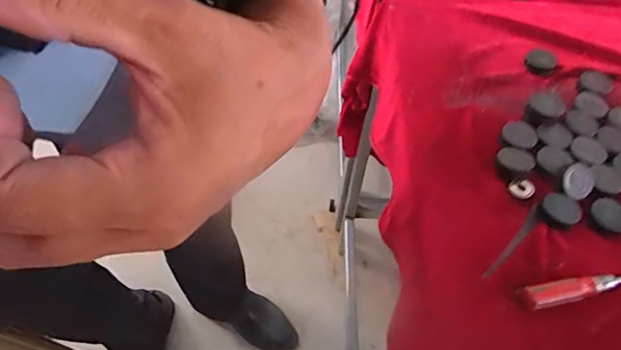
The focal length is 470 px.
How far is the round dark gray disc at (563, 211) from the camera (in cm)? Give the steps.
Endpoints: (542, 200), (580, 219)
Real size ≈ 3.8 cm
Apparent size = √((580 − 542)² + (219 − 200)²) = 42 px
Depth = focal length × real size ÷ apparent size = 470 × 3.8 ÷ 42 = 42.5 cm
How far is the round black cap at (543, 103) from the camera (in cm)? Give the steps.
Endpoints: (525, 105), (565, 105)
Real size ≈ 4.0 cm
Apparent size = 565 − 525 = 40 px
Depth = focal length × real size ÷ apparent size = 470 × 4.0 ÷ 40 = 47.0 cm
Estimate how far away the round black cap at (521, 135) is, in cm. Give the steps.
Endpoints: (500, 135), (537, 135)
Real size ≈ 3.6 cm
Apparent size = 537 − 500 = 37 px
Depth = focal length × real size ÷ apparent size = 470 × 3.6 ÷ 37 = 45.7 cm
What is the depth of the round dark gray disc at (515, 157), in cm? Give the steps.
Endpoints: (496, 154), (535, 165)
Real size ≈ 3.8 cm
Apparent size = √((535 − 496)² + (165 − 154)²) = 41 px
Depth = focal length × real size ÷ apparent size = 470 × 3.8 ÷ 41 = 43.6 cm
